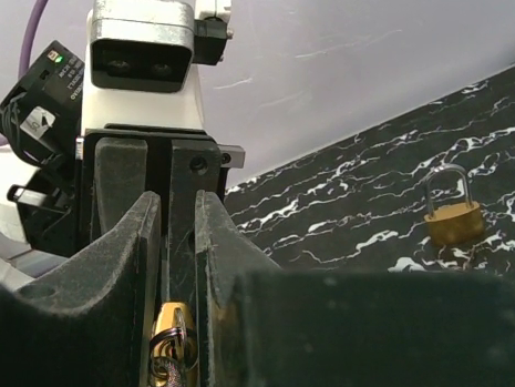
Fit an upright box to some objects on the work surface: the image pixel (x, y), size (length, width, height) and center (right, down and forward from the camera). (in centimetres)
1. brass padlock: [464, 222]; [5.7, 4.2, 4.4]; [21.7, 2.7, 57.6] cm

